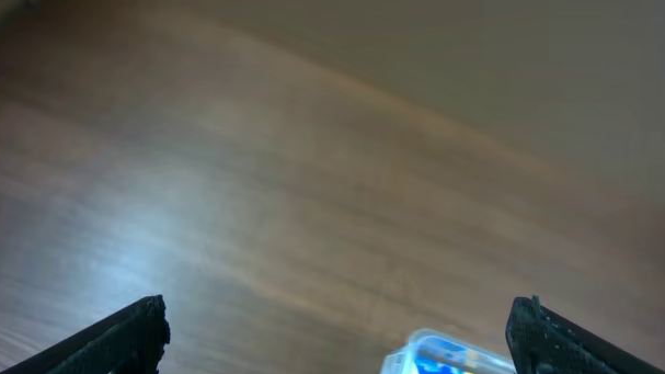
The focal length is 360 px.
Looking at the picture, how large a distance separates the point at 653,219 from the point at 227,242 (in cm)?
68.0

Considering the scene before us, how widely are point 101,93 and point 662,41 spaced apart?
27.50 inches

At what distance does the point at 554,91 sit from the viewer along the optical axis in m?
0.494

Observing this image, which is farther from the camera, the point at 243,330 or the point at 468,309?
the point at 468,309

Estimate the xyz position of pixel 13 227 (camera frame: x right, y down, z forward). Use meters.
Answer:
(-0.338, 0.043, 0.380)

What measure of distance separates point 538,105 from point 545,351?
0.537 meters

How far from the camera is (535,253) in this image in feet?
1.640

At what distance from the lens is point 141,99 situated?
1.620 feet

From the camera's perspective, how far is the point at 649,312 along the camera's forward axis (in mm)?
490

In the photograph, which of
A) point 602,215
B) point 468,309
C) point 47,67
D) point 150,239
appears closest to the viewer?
point 150,239

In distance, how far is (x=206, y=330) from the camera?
14.54 inches

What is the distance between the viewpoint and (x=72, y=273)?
1.212 ft

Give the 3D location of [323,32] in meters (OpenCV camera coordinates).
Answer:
(-0.013, -0.237, 0.545)

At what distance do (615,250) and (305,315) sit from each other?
0.487 meters

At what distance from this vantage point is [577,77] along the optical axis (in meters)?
0.464

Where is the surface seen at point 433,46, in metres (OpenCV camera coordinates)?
(0.144, -0.200, 0.503)

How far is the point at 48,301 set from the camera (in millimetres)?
353

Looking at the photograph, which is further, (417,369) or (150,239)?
(150,239)

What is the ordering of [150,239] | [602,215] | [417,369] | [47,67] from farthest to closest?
[602,215]
[47,67]
[150,239]
[417,369]

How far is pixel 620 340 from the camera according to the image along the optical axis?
18.03 inches

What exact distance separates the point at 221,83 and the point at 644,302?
2.277 feet

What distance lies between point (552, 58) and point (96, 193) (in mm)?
590

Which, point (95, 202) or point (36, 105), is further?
point (36, 105)
